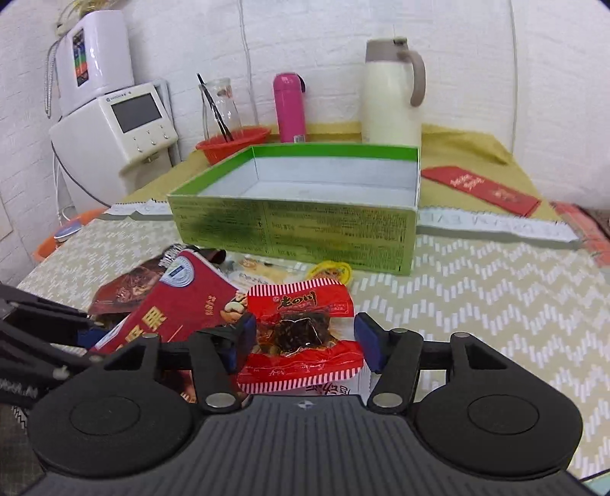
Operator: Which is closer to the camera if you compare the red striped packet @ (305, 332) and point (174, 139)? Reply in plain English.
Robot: Should be the red striped packet @ (305, 332).
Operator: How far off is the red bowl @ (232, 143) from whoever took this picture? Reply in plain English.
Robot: Estimated at 22.4 inches.
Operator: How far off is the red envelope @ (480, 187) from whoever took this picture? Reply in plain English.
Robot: I'd estimate 15.8 inches.
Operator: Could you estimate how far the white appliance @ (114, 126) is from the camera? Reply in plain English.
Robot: Close to 22.5 inches.
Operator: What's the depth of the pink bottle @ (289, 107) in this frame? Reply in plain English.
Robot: 23.0 inches or so.
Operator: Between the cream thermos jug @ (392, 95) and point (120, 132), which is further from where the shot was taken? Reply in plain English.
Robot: Point (120, 132) lies farther out.
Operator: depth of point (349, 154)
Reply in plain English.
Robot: About 16.3 inches from the camera.
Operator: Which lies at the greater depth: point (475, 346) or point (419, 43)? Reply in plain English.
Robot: I think point (419, 43).
